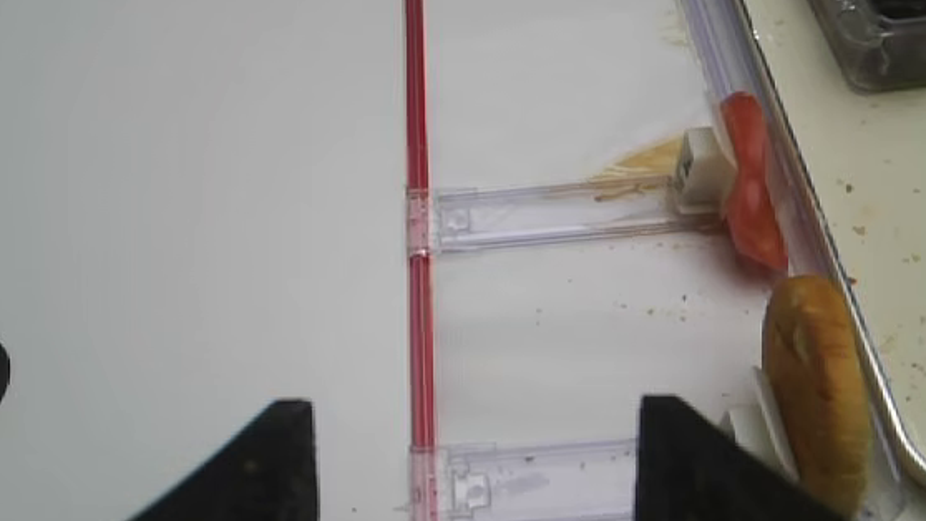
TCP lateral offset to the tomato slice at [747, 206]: 12.0cm right.
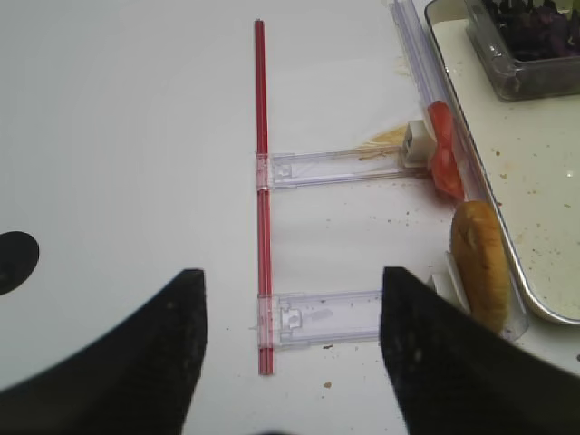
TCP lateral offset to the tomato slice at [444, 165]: 12.2cm right.
